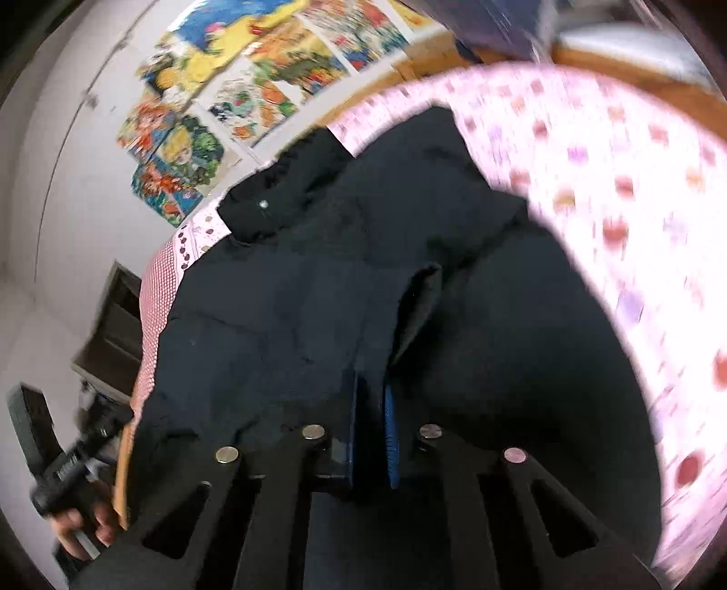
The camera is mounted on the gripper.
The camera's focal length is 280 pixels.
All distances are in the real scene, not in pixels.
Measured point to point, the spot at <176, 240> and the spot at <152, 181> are seventy-nine centimetres apart.
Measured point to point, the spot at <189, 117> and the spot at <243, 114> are twenty-four centimetres apart.
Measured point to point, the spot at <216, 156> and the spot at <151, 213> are forty-five centimetres apart.
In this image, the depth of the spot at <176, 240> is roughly fifty-one centimetres.
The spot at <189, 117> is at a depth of seventy-seven centimetres.
